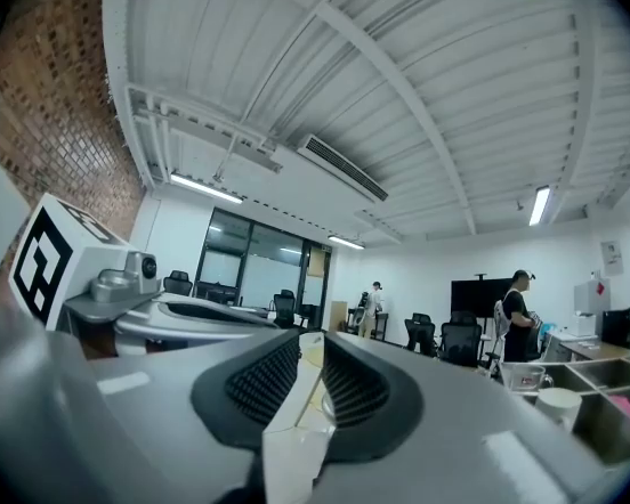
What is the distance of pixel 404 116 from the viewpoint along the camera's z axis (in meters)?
1.499

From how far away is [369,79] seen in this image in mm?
1193

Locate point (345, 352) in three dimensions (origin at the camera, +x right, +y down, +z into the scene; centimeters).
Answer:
(1.6, 5.5, 8.7)

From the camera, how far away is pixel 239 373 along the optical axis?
7.0 cm

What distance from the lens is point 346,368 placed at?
85mm

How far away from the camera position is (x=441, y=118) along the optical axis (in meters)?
1.353

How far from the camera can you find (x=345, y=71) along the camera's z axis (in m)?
1.160

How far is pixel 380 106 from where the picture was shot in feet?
4.797

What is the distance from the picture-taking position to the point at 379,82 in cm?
120.2

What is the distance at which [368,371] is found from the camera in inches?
2.86
